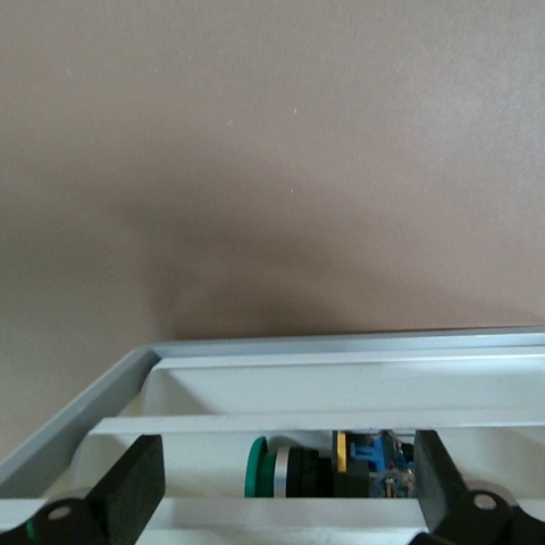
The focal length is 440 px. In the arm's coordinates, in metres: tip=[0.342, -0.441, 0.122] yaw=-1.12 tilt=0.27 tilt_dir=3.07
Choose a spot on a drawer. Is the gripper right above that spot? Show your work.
Drawer: at (362, 419)
Going straight down, the gripper lands at: (329, 312)
Error right in the picture ≈ 0.026 m
Error up in the picture ≈ -0.014 m
Picture right, in the arm's axes = (cos(yaw), sin(yaw)) = (cos(-1.12), sin(-1.12)) = (0.436, -0.900)
Picture up, in the arm's axes = (-sin(yaw), cos(yaw)) = (0.900, 0.436)
Move = error right · picture right + error up · picture up = 0.026 · (0.436, -0.900) + (-0.014) · (0.900, 0.436) = (-0.001, -0.030) m
New position = tip + move = (0.342, -0.441) + (-0.001, -0.030) = (0.341, -0.471) m
Length of the move = √((-0.001)² + (-0.030)²) = 0.030 m
Lined up (within 0.02 m)? 0.030 ≥ 0.02, so no
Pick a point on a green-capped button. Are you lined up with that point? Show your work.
Green-capped button: at (321, 467)
Going straight down, the gripper lands at: (329, 312)
Error right in the picture ≈ 0.009 m
Error up in the picture ≈ -0.024 m
Picture right, in the arm's axes = (cos(yaw), sin(yaw)) = (cos(-1.12), sin(-1.12)) = (0.436, -0.900)
Picture up, in the arm's axes = (-sin(yaw), cos(yaw)) = (0.900, 0.436)
Move = error right · picture right + error up · picture up = 0.009 · (0.436, -0.900) + (-0.024) · (0.900, 0.436) = (-0.018, -0.019) m
New position = tip + move = (0.342, -0.441) + (-0.018, -0.019) = (0.324, -0.460) m
Length of the move = √((-0.018)² + (-0.019)²) = 0.026 m
Lined up (within 0.02 m)? 0.026 ≥ 0.02, so no
